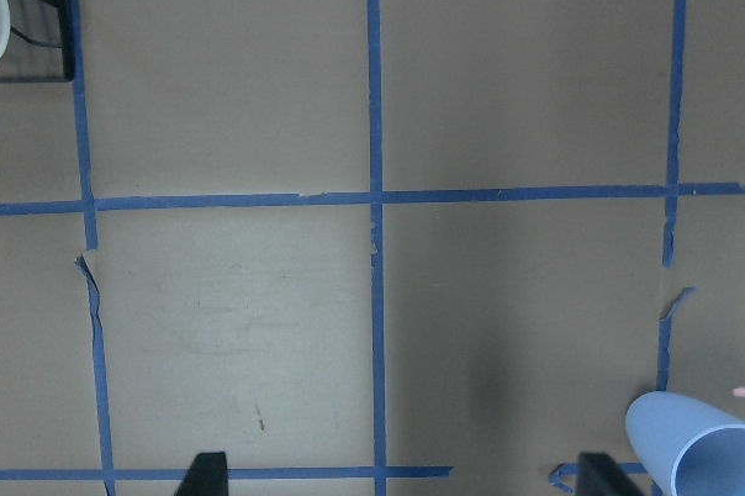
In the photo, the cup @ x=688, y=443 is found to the right of the gripper.
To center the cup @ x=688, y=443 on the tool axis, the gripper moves 8.3 inches right and 3.5 inches down.
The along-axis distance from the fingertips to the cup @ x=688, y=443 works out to 8.5 inches.
